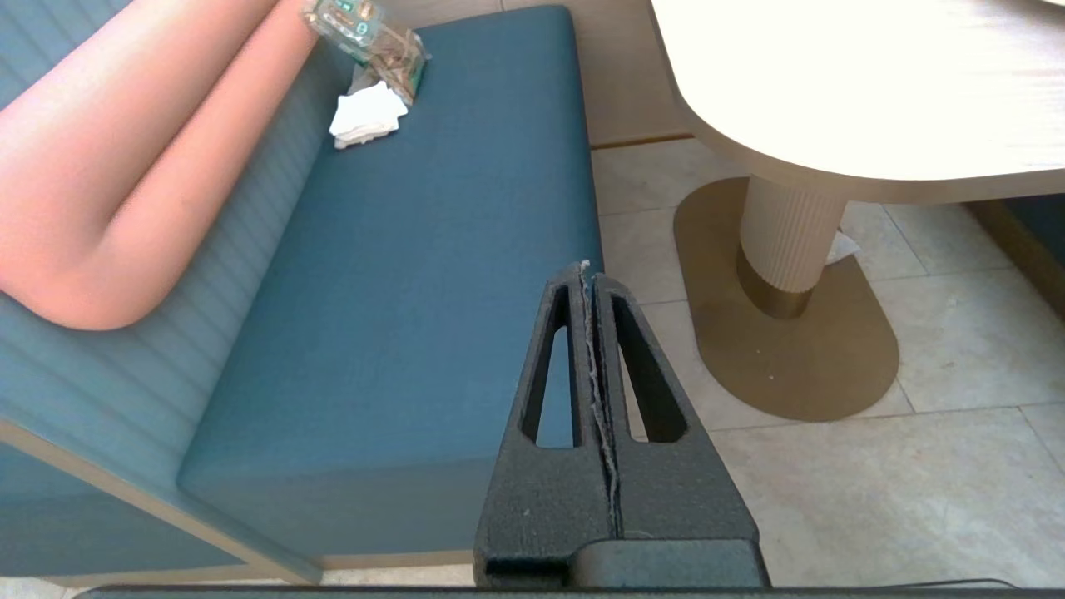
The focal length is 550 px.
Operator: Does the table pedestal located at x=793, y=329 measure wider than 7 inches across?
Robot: Yes.
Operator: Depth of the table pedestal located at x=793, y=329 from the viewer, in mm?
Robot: Roughly 1158 millimetres.
